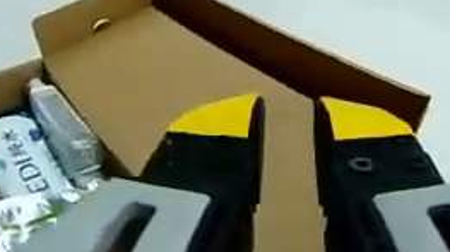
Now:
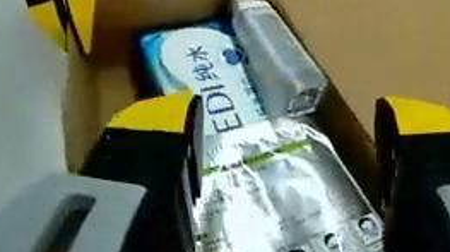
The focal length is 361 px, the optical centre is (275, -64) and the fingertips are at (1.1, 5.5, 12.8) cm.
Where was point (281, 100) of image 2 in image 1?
[72, 162]
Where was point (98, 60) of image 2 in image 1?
out of view
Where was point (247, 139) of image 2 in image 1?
[53, 197]
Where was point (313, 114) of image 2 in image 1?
[100, 169]
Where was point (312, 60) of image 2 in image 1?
[88, 128]
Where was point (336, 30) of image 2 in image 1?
[109, 100]
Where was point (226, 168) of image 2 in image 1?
[29, 224]
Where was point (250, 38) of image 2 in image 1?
[42, 117]
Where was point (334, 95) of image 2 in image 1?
[110, 153]
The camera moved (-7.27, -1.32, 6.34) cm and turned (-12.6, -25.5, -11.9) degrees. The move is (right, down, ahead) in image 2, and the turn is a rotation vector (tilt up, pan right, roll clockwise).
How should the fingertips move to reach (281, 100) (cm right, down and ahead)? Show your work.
In image 1: (72, 162)
Lens distortion: too large to triangulate
Estimated depth ≈ 20.3 cm
Right of the camera ≈ 0.4 cm
Down from the camera ≈ 9.9 cm
Offset = (right, down, depth) - fingertips = (0.4, 9.9, 20.3) - (1.1, 5.5, 12.8) = (-0.7, 4.4, 7.5) cm
Would closing now pinch that exact spot? no
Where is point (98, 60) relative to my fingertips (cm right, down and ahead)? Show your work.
In image 1: out of view, so can't triangulate
Estimated depth ≈ 27.5 cm
Right of the camera ≈ -15.5 cm
Down from the camera ≈ 10.8 cm
Offset = (right, down, depth) - fingertips = (-15.5, 10.8, 27.5) - (1.1, 5.5, 12.8) = (-16.6, 5.3, 14.7) cm
Would closing now pinch that exact spot? no
